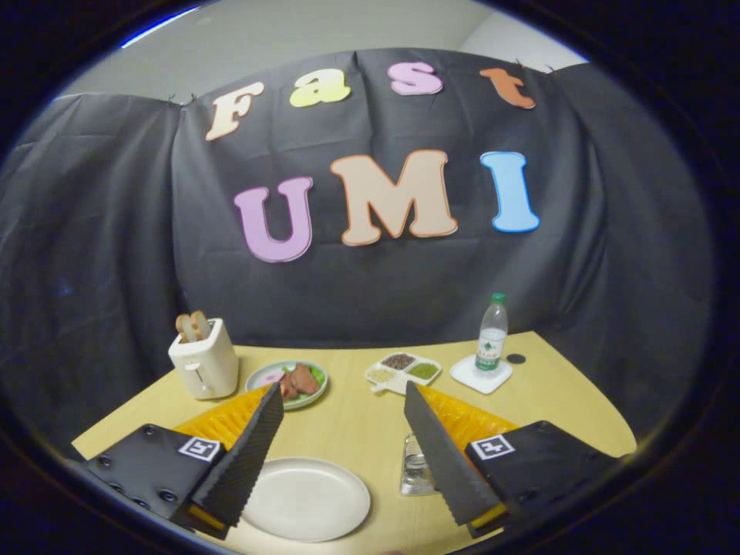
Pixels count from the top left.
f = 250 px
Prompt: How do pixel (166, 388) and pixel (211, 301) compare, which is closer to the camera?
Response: Pixel (166, 388).

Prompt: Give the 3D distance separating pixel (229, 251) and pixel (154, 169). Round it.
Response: 61 cm.

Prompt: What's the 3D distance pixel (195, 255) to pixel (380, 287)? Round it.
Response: 73 cm.

